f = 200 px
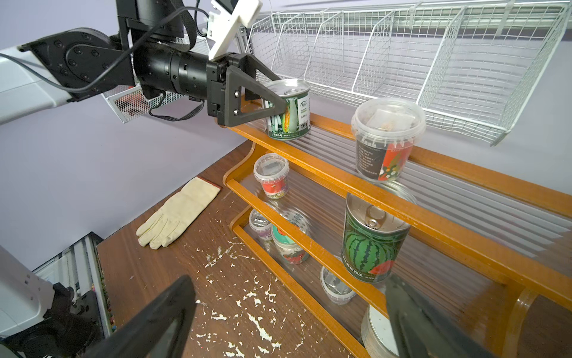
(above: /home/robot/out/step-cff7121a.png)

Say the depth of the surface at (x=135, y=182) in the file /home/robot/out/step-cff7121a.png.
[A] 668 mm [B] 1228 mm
A
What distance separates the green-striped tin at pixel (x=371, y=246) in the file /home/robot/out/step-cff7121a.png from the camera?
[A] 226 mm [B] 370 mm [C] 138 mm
A
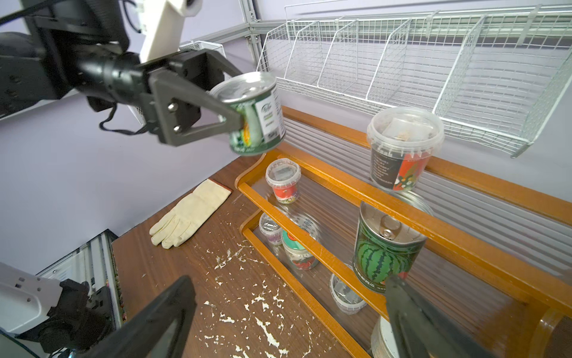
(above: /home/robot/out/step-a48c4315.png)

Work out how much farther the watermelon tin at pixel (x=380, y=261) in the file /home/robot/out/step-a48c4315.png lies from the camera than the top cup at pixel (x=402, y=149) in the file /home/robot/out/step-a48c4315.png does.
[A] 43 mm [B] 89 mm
A
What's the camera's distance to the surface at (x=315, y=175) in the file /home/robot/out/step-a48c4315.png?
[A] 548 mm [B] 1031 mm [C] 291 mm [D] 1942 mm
C
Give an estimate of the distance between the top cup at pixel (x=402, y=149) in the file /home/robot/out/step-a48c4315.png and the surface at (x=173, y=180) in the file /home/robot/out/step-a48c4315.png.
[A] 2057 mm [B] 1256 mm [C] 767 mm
C
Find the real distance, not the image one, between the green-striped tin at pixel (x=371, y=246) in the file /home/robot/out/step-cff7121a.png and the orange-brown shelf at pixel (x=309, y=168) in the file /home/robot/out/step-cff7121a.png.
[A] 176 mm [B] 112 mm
B
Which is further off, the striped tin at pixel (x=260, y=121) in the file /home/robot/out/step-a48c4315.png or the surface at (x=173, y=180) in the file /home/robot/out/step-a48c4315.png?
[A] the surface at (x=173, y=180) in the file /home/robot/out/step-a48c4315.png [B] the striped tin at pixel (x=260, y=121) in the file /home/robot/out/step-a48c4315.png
A
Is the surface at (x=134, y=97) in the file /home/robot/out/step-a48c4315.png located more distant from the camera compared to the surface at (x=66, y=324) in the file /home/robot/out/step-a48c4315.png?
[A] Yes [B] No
B
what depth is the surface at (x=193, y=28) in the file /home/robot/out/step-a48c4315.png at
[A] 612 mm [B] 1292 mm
A
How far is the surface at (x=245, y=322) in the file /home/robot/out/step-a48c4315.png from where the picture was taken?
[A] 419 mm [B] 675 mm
A
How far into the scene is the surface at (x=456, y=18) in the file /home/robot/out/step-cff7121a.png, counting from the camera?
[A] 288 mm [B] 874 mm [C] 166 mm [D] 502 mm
A
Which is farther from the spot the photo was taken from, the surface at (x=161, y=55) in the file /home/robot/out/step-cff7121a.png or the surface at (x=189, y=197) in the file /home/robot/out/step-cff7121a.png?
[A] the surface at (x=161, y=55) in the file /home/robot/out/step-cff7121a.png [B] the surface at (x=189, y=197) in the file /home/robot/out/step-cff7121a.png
B
